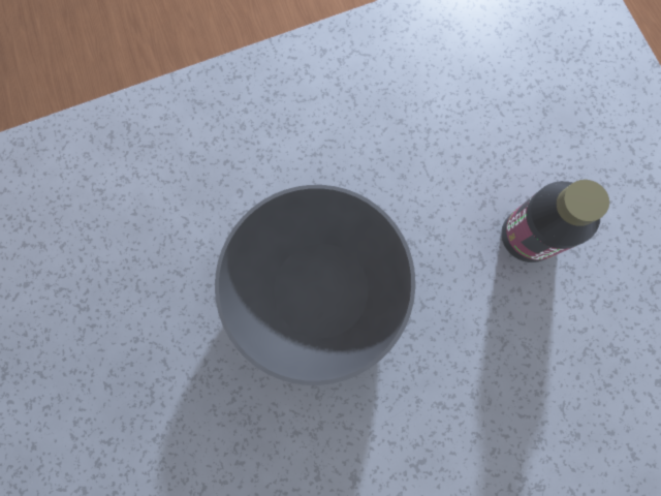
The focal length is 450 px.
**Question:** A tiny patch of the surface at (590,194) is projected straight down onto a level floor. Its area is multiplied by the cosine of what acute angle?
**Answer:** 0°

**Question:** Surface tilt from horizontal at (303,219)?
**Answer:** 57°

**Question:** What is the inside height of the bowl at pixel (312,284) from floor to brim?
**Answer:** 7 cm

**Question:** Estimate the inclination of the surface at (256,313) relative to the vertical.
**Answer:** 38°

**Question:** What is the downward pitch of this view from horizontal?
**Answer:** 78°

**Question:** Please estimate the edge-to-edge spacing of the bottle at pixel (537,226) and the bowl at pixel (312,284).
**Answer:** 10 cm

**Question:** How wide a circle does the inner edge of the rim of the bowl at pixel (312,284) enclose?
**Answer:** 15 cm

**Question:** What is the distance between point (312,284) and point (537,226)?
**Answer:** 19 cm

